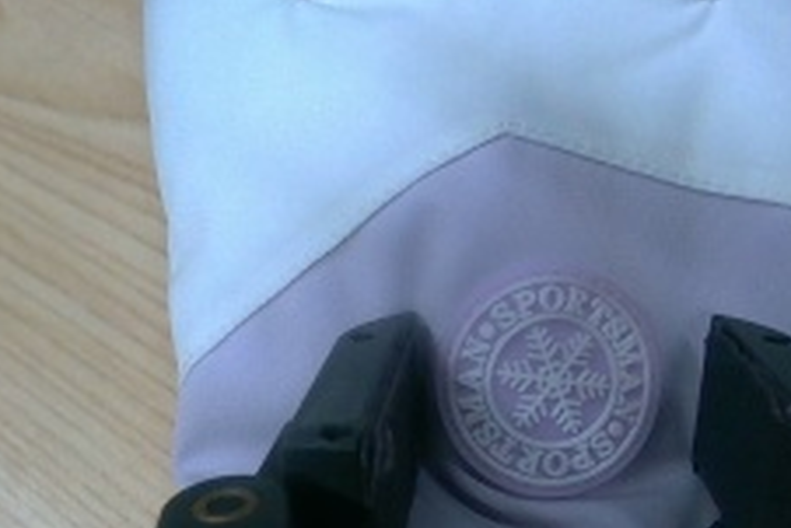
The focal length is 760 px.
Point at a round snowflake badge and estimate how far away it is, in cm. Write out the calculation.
Pixel: (551, 382)
Opposite edges: (551, 281), (551, 494)
Span in pixels = 494 - 281 = 213 px
Real span ≈ 2.8 cm
Distance from the camera = focal length * real span / span in pixels = 760 * 2.8 / 213 = 10.0 cm
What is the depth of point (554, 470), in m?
0.097
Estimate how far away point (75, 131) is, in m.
0.150
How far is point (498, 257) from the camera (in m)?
0.109
